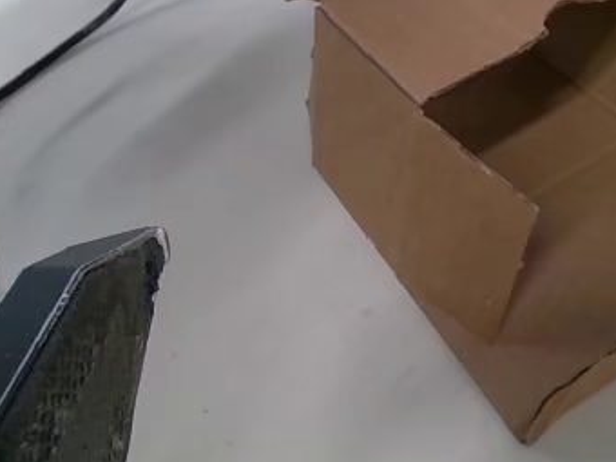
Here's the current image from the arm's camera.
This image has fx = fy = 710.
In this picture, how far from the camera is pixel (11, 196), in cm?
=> 30.6 cm
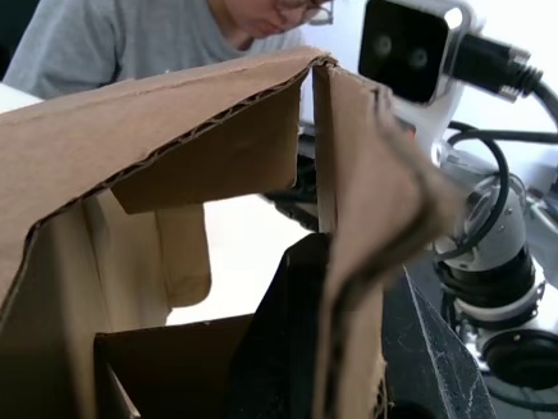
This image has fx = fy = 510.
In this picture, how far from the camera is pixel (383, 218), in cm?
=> 6.4 cm
